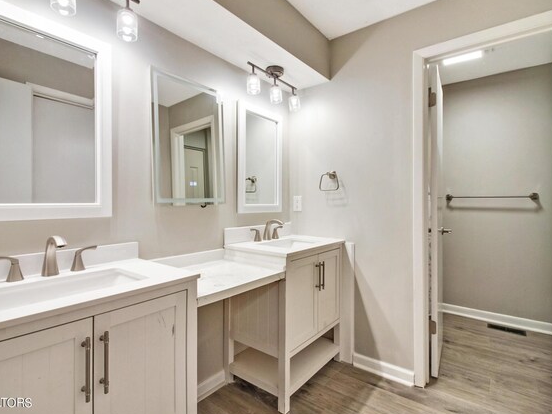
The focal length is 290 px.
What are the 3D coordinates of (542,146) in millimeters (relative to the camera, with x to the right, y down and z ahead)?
(2402, -548, 2734)

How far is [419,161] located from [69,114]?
194cm

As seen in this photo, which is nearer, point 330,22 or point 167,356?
point 167,356

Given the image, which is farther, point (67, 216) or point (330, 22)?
point (330, 22)

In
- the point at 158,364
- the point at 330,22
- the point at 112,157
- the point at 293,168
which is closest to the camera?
the point at 158,364

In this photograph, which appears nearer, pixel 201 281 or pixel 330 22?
pixel 201 281

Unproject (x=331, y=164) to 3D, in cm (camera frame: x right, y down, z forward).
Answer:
(43, -34, 230)

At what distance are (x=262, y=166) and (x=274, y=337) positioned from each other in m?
1.23

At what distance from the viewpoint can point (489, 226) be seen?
297 centimetres

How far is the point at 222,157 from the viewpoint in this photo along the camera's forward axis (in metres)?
1.91

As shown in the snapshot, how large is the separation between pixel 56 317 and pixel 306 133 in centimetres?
210

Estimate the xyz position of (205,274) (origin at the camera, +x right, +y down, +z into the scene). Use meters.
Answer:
(-0.39, 0.37, 1.56)

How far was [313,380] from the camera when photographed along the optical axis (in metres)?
1.92

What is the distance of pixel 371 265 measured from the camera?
2.10 m

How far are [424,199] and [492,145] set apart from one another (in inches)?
66.6

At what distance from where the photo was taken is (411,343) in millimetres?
1933

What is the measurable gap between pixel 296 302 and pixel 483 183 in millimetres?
2477

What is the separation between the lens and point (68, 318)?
0.82 m

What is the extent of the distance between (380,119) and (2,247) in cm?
218

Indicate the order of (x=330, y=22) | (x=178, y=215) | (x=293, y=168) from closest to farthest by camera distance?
(x=178, y=215)
(x=330, y=22)
(x=293, y=168)

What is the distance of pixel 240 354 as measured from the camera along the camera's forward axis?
1979mm

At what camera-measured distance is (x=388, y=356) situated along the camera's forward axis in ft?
6.62

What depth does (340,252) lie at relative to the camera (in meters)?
2.20
